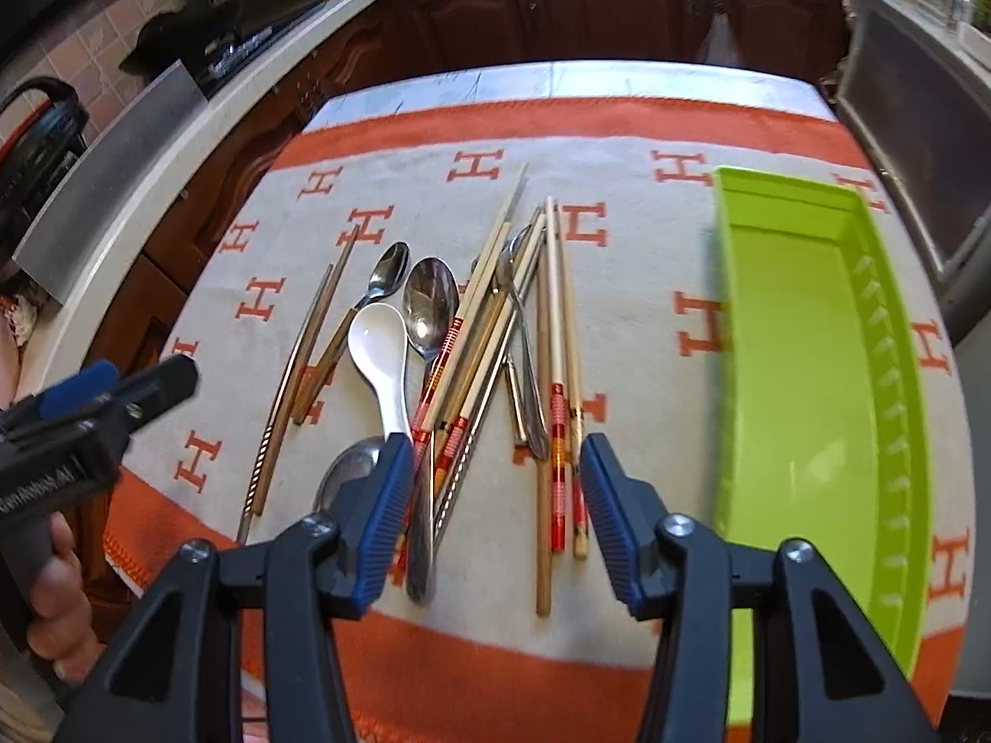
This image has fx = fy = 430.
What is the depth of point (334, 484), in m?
0.207
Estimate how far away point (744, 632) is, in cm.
14.1
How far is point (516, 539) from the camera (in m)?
0.196
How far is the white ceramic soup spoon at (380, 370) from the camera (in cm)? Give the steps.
Real size ≈ 3.1 cm
Edges: (358, 371), (406, 369)
Apparent size = √((406 − 358)² + (371 − 369)²) = 48 px
Depth = focal length × real size / apparent size = 430 × 3.1 / 48 = 27.8 cm
